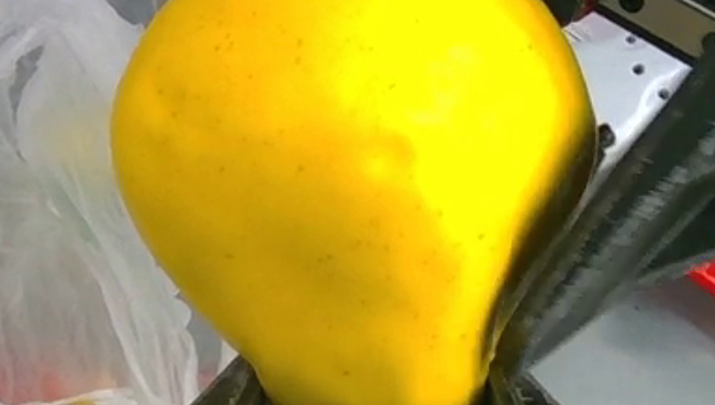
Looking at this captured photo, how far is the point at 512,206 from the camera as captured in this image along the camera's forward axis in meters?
0.106

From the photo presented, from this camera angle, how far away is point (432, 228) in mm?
101

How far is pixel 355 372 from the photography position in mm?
110

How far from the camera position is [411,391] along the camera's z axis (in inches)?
4.31

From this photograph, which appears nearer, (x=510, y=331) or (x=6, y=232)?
(x=510, y=331)

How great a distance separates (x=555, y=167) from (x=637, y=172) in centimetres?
1.1

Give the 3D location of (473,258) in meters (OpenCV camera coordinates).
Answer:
(0.015, 0.007, 0.104)

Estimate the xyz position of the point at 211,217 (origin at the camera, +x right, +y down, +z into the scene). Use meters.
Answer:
(-0.019, 0.002, 0.105)

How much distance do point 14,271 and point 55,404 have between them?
0.051m

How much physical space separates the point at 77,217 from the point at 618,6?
0.194m

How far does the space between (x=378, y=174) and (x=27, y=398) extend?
194 mm

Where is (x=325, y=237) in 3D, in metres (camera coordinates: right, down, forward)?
(-0.004, 0.005, 0.102)

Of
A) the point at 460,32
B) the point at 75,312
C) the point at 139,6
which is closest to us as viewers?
the point at 460,32

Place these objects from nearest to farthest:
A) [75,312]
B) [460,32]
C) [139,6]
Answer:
1. [460,32]
2. [75,312]
3. [139,6]

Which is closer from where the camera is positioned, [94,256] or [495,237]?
[495,237]

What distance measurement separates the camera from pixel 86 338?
0.268 meters

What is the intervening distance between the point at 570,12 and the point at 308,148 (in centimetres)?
9.6

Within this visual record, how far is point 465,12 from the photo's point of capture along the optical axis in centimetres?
10.4

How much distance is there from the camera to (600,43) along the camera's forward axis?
1.417 ft

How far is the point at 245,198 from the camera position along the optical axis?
0.103 m

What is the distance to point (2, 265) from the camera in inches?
10.66

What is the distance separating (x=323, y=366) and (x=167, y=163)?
0.034 m
